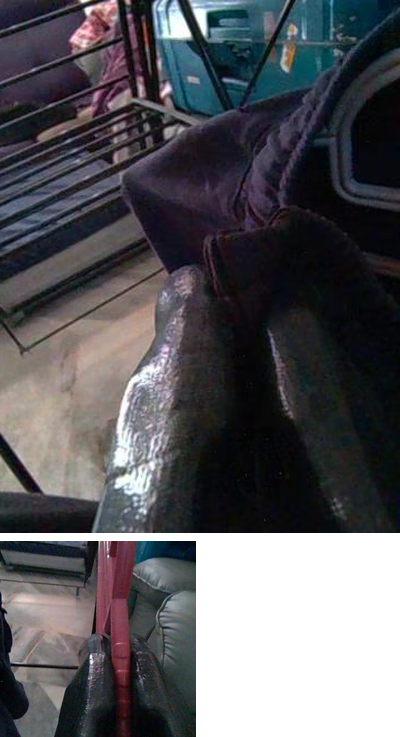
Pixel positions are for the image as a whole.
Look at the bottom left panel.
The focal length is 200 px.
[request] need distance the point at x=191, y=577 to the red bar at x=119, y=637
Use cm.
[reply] 48.4 cm
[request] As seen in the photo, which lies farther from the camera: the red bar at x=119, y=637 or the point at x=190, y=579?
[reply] the point at x=190, y=579
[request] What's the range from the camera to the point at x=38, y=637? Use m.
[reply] 0.988 m
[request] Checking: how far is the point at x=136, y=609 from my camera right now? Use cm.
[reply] 60.1 cm
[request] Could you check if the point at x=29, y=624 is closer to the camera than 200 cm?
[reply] yes
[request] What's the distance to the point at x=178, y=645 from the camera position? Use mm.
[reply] 347 mm
